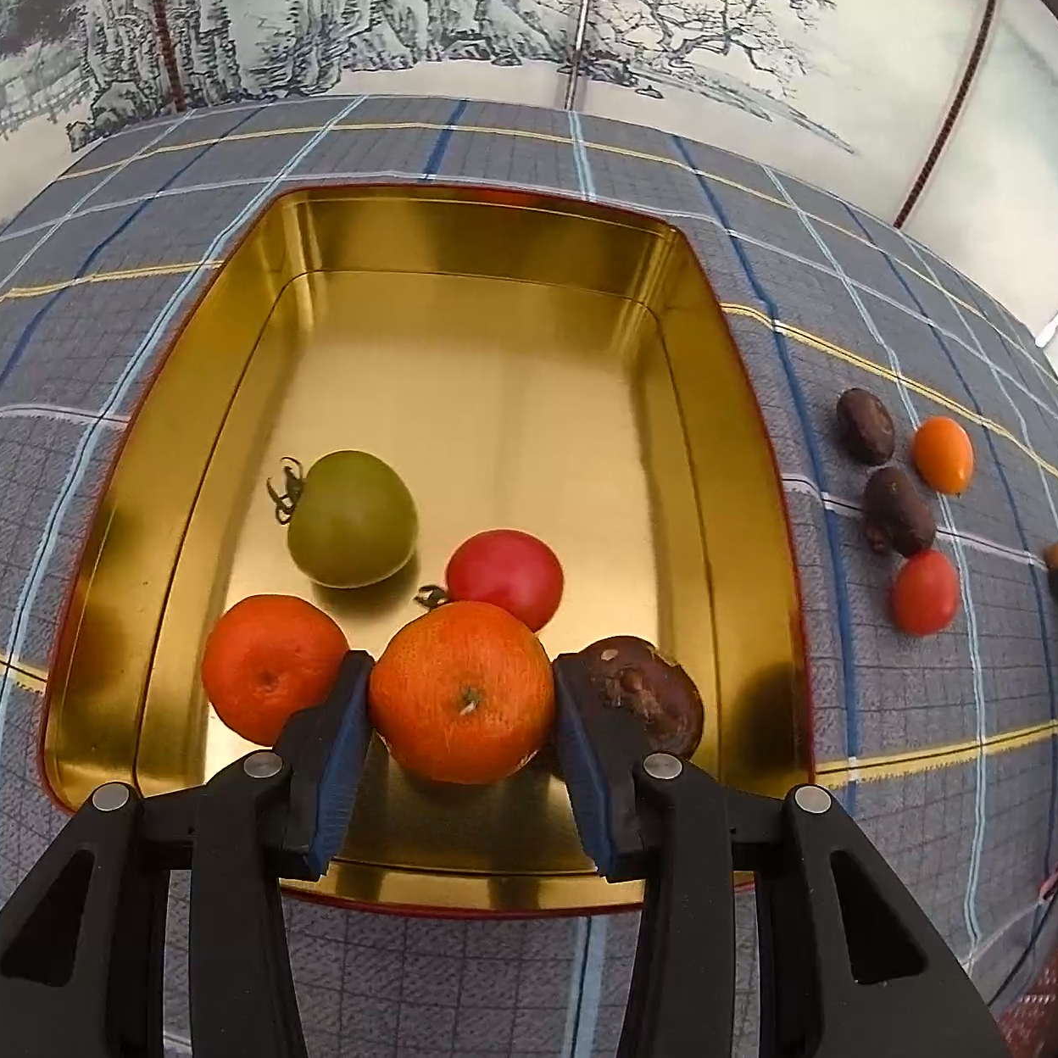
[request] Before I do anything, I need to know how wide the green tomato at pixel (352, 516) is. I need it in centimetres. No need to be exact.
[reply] The real width of the green tomato at pixel (352, 516) is roughly 4 centimetres.
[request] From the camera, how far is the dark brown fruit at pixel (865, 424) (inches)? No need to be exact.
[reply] Looking through the camera, the dark brown fruit at pixel (865, 424) is about 7 inches away.
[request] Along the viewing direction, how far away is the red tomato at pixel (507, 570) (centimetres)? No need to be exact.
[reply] The red tomato at pixel (507, 570) has a depth from the camera of 13 centimetres.
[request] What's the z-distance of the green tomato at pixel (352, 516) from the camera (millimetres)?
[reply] From where the picture was taken, the green tomato at pixel (352, 516) is about 132 millimetres away.
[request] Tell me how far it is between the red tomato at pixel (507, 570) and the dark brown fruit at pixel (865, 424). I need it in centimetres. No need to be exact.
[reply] The segment joining the red tomato at pixel (507, 570) and the dark brown fruit at pixel (865, 424) has a length of 18 centimetres.
